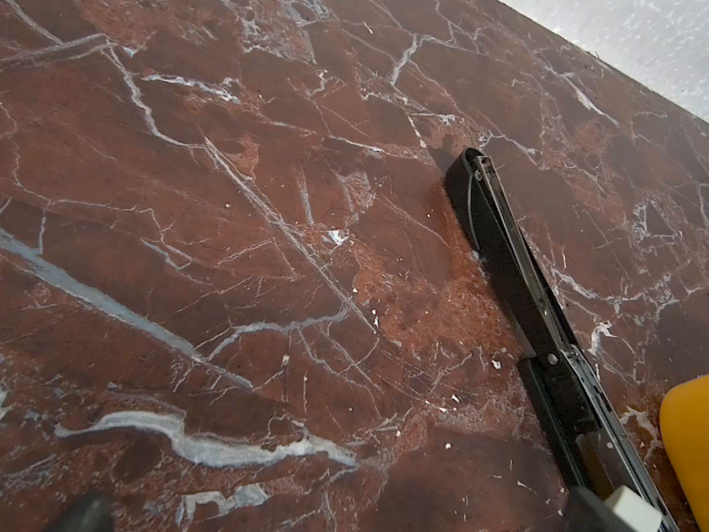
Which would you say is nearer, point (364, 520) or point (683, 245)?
point (364, 520)

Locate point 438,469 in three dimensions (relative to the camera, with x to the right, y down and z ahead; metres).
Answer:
(0.043, 0.098, 0.237)

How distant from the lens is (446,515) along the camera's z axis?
0.750ft

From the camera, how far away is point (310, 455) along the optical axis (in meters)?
0.209

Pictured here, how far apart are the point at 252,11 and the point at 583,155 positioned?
33.5cm

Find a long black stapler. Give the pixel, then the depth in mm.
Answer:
(510, 262), 298 mm

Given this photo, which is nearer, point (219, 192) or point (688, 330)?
point (219, 192)

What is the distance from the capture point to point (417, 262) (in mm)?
290

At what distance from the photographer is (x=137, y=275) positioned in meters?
0.205

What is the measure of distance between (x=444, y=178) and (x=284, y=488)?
226 millimetres

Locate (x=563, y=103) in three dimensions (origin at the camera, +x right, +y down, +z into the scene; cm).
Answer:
(21.9, -16.0, 48.4)

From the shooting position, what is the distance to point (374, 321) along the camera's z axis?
0.841ft

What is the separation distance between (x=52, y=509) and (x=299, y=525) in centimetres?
9.4

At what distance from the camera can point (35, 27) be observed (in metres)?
0.232

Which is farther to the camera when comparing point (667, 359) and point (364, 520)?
point (667, 359)

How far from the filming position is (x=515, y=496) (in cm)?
25.2

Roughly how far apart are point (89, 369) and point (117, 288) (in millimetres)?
35

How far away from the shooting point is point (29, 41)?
0.228 m
